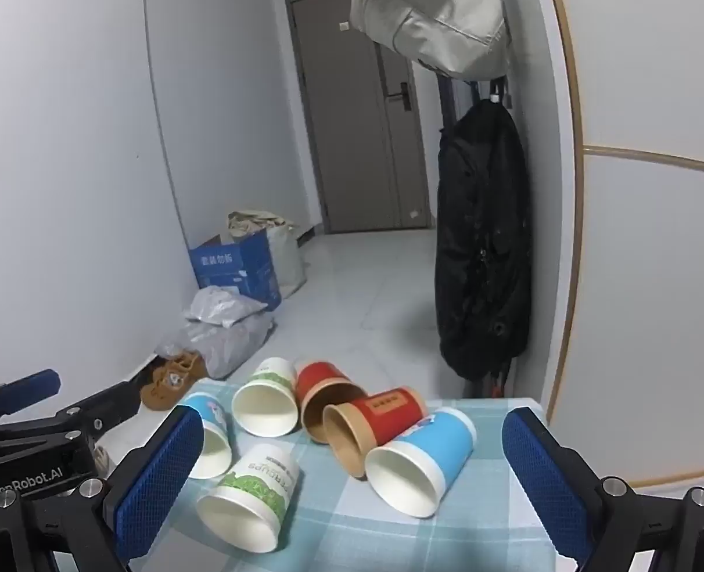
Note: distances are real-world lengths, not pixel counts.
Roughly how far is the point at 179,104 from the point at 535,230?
5.234 feet

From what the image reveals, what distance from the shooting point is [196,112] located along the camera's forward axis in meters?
1.50

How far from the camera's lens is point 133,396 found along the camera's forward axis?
0.512ft

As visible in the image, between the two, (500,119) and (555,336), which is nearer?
(555,336)

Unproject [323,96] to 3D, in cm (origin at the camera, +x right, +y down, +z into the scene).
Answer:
(-21.1, -141.8, 241.3)

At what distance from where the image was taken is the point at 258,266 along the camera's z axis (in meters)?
1.54

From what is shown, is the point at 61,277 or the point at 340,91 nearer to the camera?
the point at 61,277

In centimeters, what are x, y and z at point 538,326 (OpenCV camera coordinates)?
(26.9, 5.5, 46.5)

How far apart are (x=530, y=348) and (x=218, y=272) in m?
1.30

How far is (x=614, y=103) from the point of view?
0.834 feet

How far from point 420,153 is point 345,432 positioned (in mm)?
2390

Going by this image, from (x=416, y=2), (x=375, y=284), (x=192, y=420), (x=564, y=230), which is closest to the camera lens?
(x=192, y=420)

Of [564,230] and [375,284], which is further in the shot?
[375,284]

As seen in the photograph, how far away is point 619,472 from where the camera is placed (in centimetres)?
42.9

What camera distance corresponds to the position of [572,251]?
333 millimetres

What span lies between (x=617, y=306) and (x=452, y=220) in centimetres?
26.2

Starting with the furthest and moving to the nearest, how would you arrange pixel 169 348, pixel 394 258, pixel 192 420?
pixel 394 258 > pixel 169 348 > pixel 192 420

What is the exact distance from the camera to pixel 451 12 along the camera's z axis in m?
0.36

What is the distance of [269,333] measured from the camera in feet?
4.87

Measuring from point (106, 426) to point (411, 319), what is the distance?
1.35 m

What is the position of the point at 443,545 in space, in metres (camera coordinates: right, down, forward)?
(0.070, 0.198, 0.215)

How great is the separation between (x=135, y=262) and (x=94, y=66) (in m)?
0.81

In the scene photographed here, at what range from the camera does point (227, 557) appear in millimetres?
223
